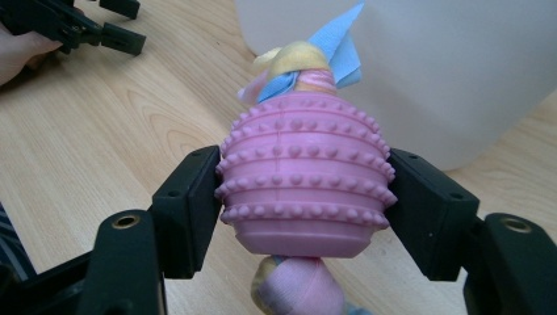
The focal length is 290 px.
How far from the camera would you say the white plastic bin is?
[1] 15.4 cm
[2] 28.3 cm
1
